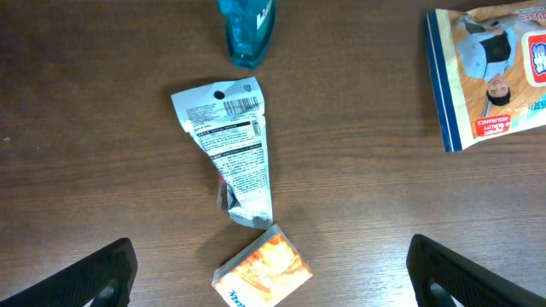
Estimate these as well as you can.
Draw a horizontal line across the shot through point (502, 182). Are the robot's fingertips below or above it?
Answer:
below
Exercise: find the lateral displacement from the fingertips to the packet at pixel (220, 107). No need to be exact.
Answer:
left by 45 millimetres
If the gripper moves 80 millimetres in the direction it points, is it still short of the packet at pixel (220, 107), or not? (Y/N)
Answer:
Y
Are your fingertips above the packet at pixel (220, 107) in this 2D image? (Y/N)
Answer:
N
